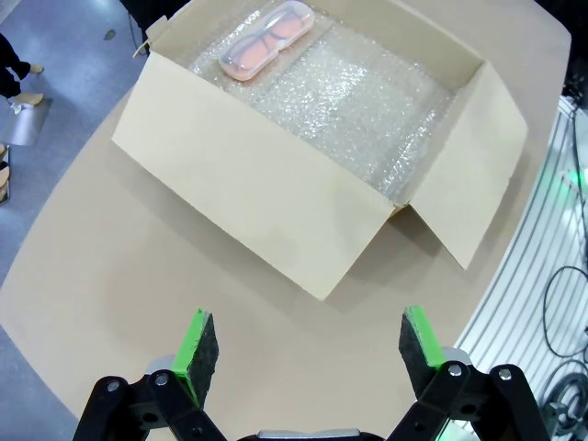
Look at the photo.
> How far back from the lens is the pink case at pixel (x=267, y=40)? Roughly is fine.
~42 centimeters.
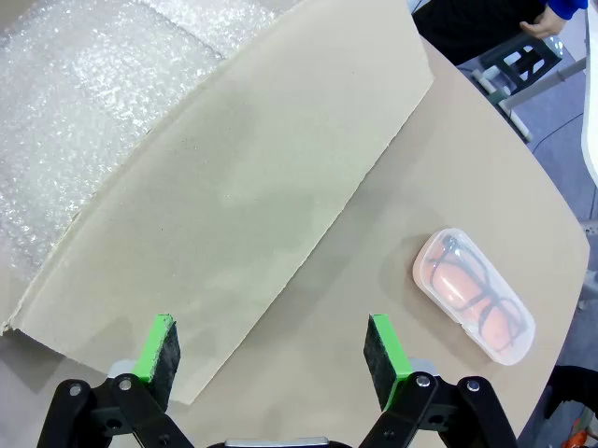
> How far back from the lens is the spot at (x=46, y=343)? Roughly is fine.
~12 centimeters.
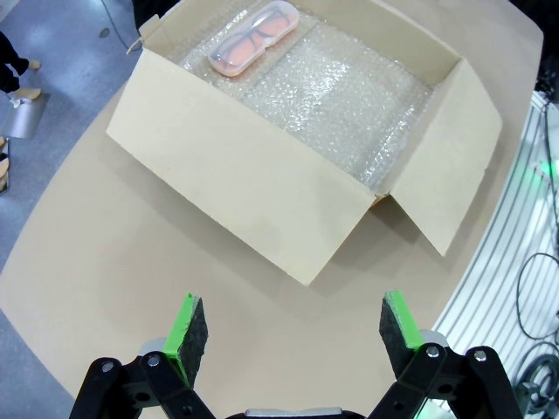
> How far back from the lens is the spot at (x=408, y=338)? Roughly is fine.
~10 centimeters.
